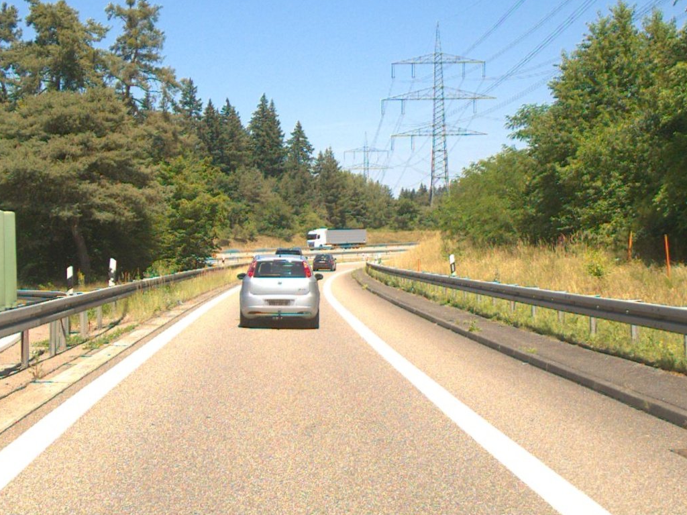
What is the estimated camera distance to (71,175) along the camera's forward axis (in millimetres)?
44692

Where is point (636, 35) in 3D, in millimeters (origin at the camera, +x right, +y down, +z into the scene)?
(12336, -8950, 46465)

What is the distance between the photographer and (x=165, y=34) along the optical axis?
65.3 m

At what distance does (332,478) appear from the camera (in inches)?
295

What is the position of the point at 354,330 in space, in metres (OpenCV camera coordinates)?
(0.21, 1.38, 21.63)

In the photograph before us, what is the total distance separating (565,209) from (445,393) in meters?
35.8

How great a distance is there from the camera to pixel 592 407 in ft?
36.7

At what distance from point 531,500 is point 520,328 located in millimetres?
13555

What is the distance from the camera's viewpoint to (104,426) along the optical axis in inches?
371

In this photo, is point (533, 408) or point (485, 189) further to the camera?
point (485, 189)

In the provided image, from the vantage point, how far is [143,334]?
19393 mm

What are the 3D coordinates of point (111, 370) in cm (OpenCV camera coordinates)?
(-295, 137, 1361)

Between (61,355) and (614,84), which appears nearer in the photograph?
(61,355)

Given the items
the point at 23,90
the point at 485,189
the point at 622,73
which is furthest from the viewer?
the point at 485,189

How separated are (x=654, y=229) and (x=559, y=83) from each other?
13.5m

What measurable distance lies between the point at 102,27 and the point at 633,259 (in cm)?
3603

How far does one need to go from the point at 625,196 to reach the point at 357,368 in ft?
95.7

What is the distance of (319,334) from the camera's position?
2053 cm

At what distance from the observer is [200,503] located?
6718mm

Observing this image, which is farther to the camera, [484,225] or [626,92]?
[484,225]

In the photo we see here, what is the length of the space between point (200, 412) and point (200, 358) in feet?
17.0

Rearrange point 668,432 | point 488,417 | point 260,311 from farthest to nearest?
point 260,311
point 488,417
point 668,432

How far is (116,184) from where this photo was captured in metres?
48.3
